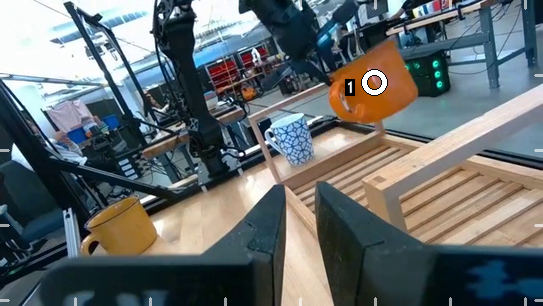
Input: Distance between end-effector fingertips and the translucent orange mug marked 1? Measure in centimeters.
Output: 34.3
